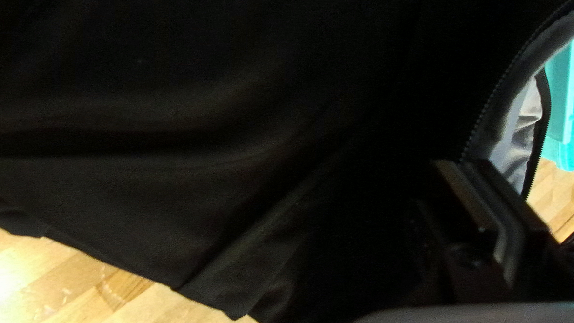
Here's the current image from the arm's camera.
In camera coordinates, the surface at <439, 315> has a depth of 3in.
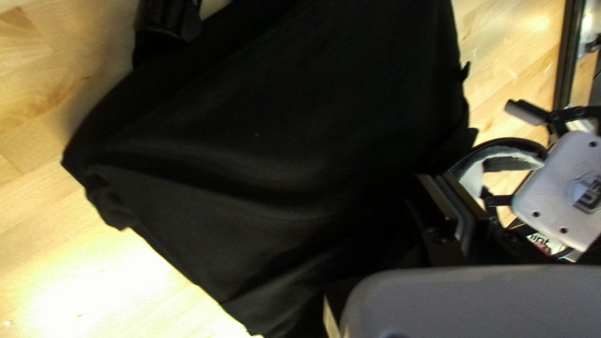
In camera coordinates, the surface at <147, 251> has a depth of 12in.
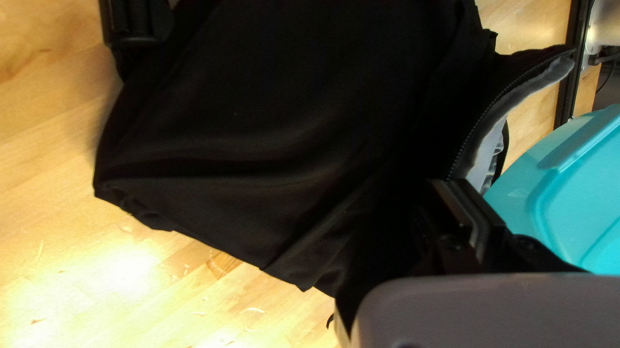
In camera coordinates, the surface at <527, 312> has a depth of 3in.
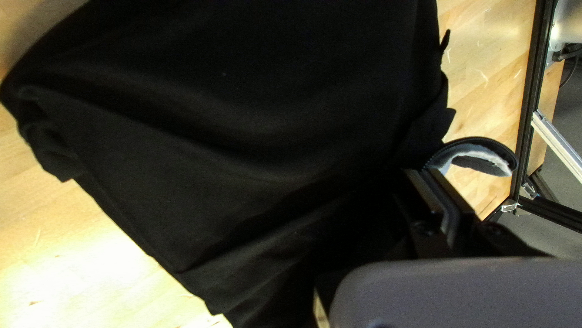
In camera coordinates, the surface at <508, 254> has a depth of 4in.
